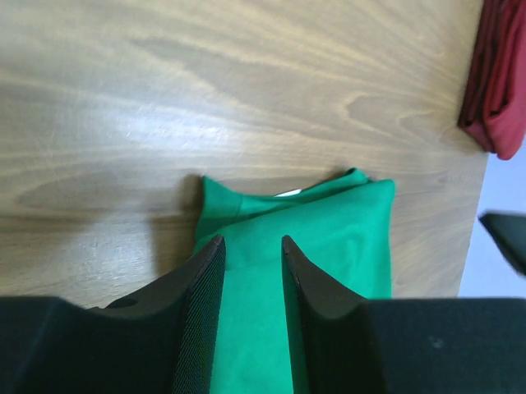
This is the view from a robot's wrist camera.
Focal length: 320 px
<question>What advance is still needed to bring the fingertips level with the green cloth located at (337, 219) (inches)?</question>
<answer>2.8 inches along the approach axis.</answer>
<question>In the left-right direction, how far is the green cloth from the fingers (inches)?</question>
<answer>Roughly 2.5 inches right for the green cloth.</answer>
